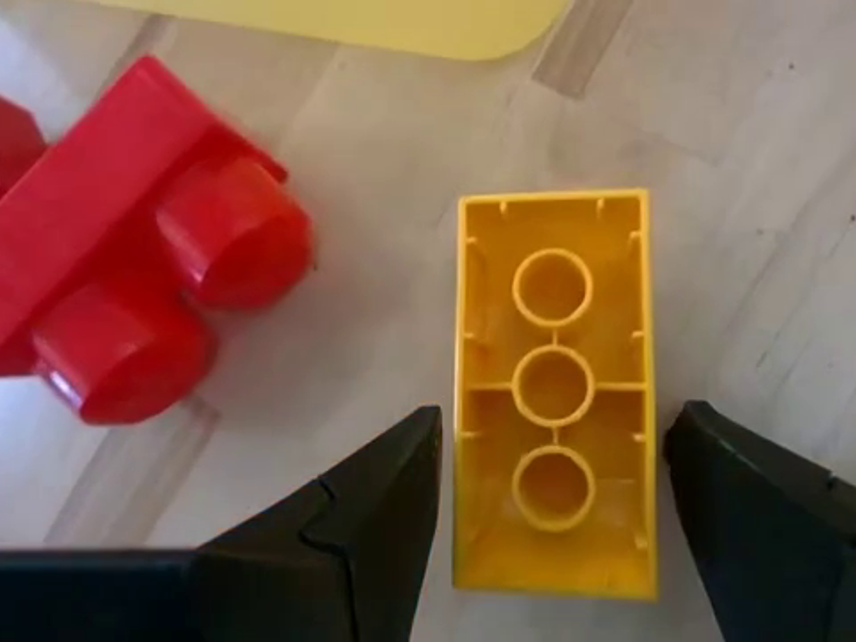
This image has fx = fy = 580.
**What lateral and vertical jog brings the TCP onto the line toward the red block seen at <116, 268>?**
Needs 3 inches left and 1 inch up to point at the red block seen at <116, 268>.

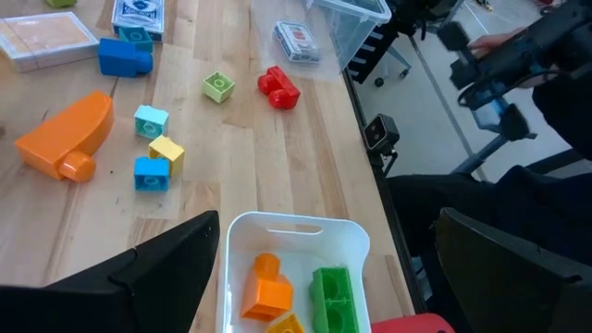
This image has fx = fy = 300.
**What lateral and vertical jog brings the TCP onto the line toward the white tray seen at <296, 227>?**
Needs 1 inch left and 4 inches down to point at the white tray seen at <296, 227>.

